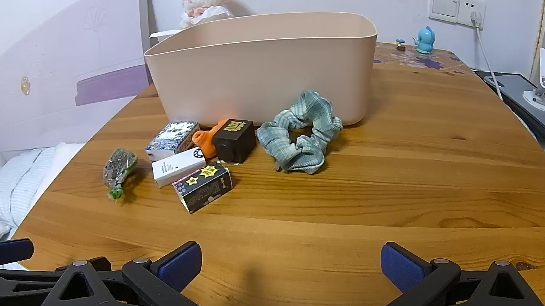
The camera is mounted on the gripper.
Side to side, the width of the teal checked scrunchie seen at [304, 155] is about seven centimetres.
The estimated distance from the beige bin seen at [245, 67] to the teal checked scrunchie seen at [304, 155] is twelve centimetres.
